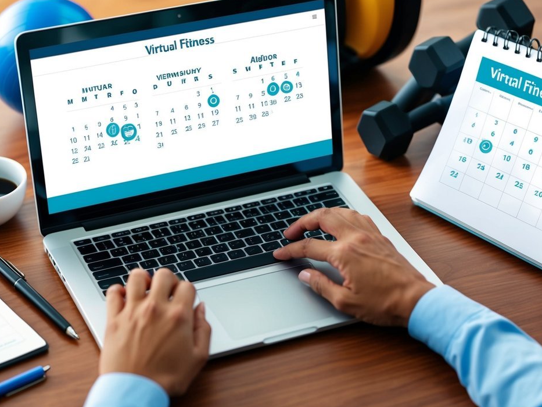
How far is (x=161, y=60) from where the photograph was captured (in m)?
1.03

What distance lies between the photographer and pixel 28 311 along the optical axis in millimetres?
945

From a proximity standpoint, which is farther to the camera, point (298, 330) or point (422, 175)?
point (422, 175)

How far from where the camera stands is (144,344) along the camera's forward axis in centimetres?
80

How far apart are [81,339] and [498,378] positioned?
1.57ft

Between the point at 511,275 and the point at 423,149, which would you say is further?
the point at 423,149

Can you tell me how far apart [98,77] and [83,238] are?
22 cm

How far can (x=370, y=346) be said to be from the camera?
3.00 ft

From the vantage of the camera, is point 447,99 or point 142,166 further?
point 447,99

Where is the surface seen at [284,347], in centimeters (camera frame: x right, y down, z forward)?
(2, 17, 91)

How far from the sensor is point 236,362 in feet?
2.90

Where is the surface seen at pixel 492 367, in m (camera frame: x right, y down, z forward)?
(0.24, 0.18, 0.84)

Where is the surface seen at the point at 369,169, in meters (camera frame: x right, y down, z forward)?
(0.16, -0.06, 1.24)

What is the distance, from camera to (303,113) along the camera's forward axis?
1126 mm

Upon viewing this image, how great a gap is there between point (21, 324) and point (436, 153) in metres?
0.63

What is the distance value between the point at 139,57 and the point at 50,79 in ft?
0.40

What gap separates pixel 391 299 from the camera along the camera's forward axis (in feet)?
2.98

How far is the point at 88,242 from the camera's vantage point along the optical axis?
102cm

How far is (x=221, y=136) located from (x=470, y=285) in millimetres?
396

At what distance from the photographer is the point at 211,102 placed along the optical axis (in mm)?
1069

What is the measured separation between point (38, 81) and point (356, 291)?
0.48 metres
